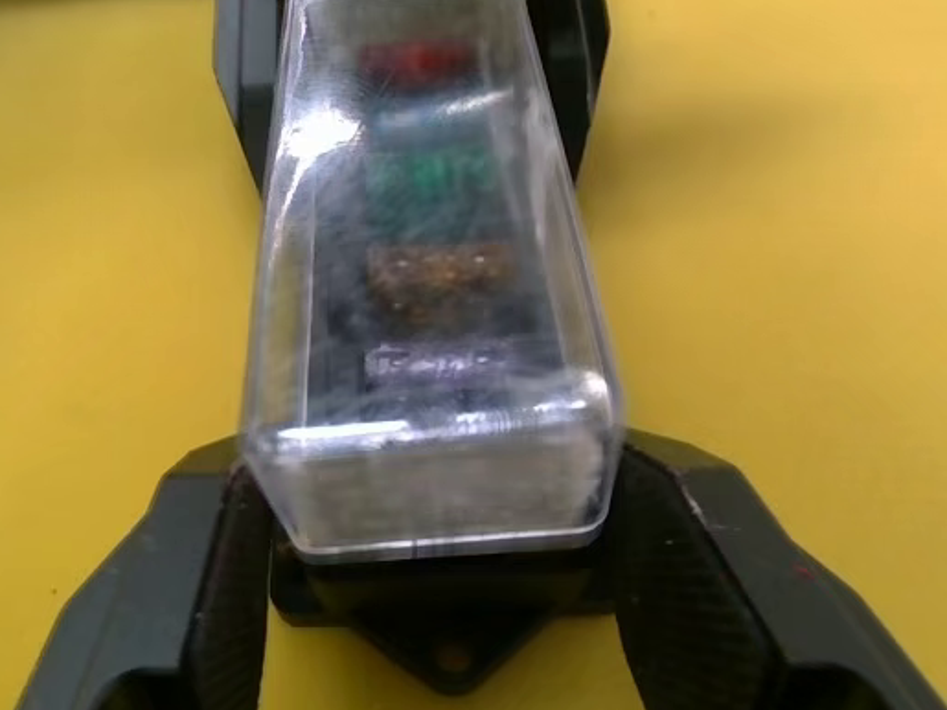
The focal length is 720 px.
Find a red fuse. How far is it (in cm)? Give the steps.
Location: (399, 65)
Endpoints: (359, 69), (475, 61)
Span in pixels = sqrt((475 - 359)**2 + (69 - 61)**2) = 116 px
Actual span ~ 1.7 cm
Distance = focal length * actual span / span in pixels = 720 * 1.7 / 116 = 10.6 cm
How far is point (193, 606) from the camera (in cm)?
6.1
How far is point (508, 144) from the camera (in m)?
0.097
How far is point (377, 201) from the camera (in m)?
0.094
